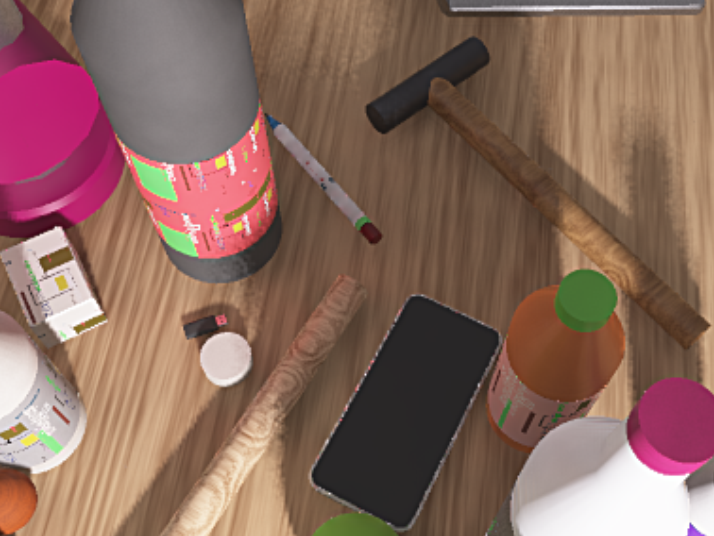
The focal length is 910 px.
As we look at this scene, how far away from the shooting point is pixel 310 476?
0.590 metres

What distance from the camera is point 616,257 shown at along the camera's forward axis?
639 mm

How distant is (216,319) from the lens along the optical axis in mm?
645

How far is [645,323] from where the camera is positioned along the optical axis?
643mm

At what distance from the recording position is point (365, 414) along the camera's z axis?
60.8 cm
